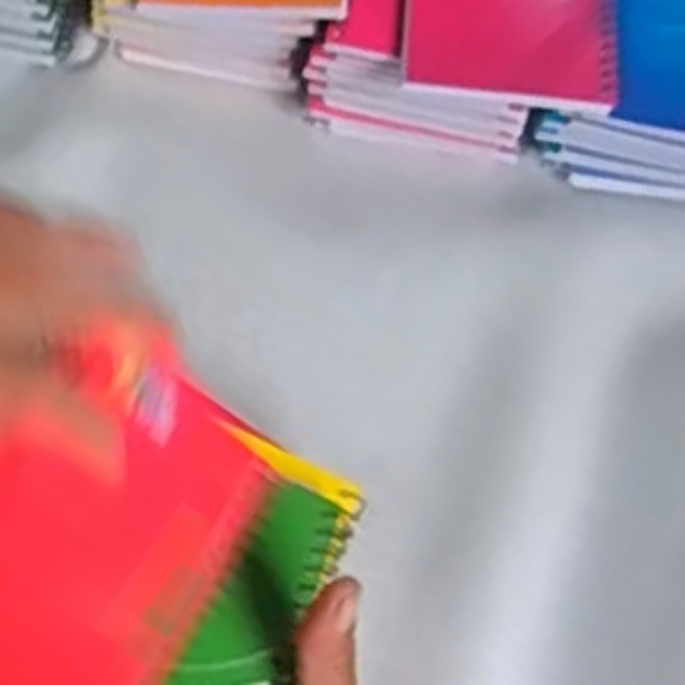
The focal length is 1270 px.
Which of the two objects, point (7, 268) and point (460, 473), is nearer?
point (7, 268)

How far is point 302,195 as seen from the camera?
1.725 feet

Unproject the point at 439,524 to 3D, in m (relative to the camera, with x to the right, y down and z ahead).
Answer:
(0.036, 0.067, 0.484)

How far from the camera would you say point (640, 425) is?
0.501m

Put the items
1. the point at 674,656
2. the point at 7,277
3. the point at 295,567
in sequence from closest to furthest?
1. the point at 7,277
2. the point at 295,567
3. the point at 674,656

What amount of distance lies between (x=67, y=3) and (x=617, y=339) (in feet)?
0.868

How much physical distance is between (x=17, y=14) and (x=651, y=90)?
0.849ft

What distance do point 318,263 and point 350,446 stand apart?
7.6 cm

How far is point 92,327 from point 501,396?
0.624 ft

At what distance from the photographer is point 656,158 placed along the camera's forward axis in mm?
529

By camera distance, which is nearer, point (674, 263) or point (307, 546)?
point (307, 546)

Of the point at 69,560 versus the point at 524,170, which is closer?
the point at 69,560

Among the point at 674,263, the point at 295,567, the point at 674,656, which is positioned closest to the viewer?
the point at 295,567

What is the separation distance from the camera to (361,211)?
20.72 inches

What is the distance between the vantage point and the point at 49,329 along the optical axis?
362 mm

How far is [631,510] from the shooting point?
1.603 ft

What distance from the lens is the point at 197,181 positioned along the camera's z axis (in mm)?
523

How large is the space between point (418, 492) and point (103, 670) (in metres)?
0.160

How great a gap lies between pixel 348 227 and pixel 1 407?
0.691 ft

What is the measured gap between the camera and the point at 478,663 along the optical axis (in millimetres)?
469

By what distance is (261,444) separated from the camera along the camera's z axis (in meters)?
0.426

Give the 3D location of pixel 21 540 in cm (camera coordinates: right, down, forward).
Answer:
(-9.0, 5.5, 35.4)

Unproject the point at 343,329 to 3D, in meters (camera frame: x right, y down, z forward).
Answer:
(0.000, -0.005, 0.508)
